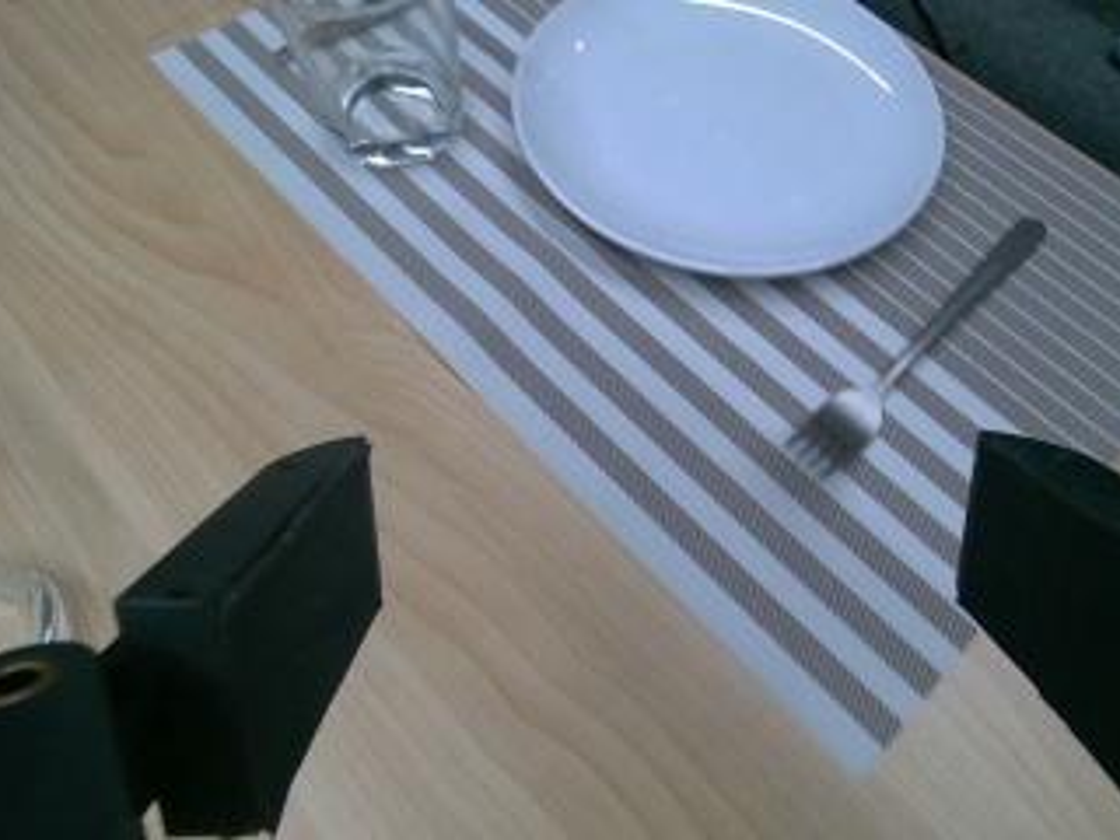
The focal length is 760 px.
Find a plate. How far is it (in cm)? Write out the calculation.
Location: (729, 124)
Edges: (519, 138), (943, 138)
Span in the image = 943 - 519 = 424 px
Actual span ~ 19.6 cm
Depth = focal length * actual span / span in the image = 760 * 19.6 / 424 = 35.1 cm
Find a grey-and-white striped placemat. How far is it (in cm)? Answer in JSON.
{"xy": [652, 369], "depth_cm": 31.0}
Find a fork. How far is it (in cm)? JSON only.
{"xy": [838, 428], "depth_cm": 29.8}
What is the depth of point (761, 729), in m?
0.254
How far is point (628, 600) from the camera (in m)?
0.271
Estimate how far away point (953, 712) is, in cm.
25.9
